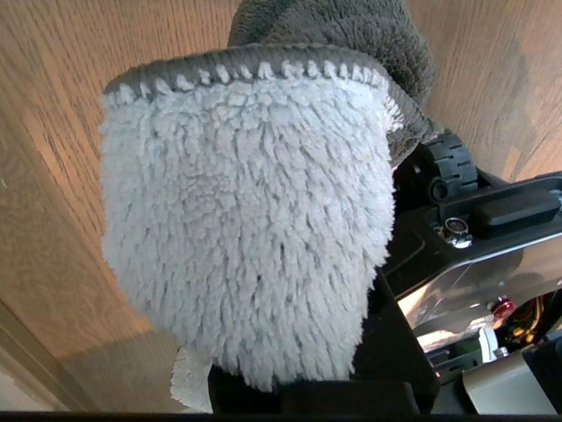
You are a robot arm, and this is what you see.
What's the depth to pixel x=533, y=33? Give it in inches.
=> roughly 19.9 inches
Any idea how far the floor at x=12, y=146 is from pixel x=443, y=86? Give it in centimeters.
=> roughly 51.4 centimeters
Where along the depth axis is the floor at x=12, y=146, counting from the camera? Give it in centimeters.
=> roughly 37.7 centimeters
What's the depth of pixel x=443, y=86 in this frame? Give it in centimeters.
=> roughly 50.9 centimeters
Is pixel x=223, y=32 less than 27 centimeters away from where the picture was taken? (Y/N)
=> N
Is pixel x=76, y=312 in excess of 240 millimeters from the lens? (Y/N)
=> Y
